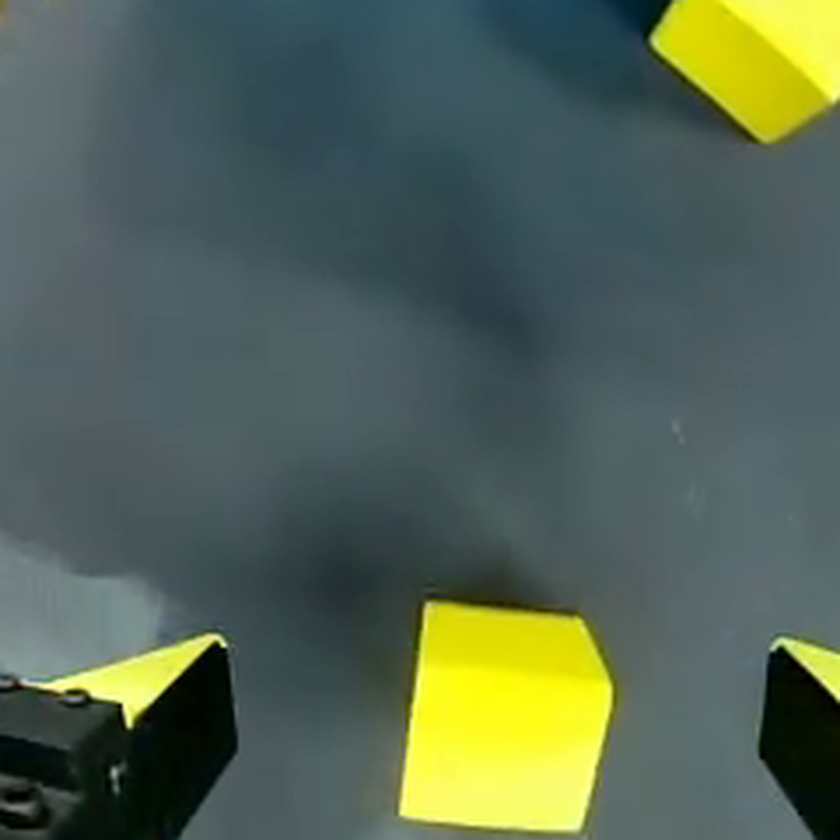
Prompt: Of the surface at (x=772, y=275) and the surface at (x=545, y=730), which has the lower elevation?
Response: The surface at (x=772, y=275)

